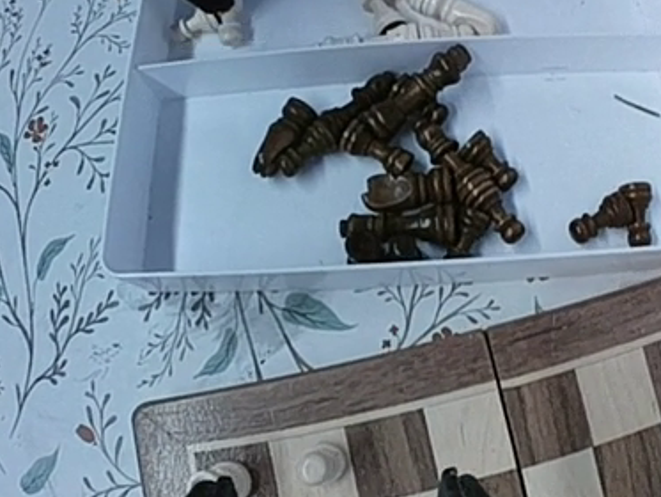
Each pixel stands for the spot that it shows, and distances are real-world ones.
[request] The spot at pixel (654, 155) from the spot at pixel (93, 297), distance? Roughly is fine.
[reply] 27 centimeters.
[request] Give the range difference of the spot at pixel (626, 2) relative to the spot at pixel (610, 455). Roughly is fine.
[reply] 8 centimeters.
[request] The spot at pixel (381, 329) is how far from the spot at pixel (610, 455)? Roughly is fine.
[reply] 11 centimeters.
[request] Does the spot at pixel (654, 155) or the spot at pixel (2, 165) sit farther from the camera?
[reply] The spot at pixel (2, 165).
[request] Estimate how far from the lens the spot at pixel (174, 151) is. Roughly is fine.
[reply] 29 centimeters.
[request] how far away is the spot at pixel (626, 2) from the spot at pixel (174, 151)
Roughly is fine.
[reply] 25 centimeters.
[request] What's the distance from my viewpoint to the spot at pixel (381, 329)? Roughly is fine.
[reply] 25 centimeters.
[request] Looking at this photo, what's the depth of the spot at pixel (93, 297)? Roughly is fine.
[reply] 27 centimeters.
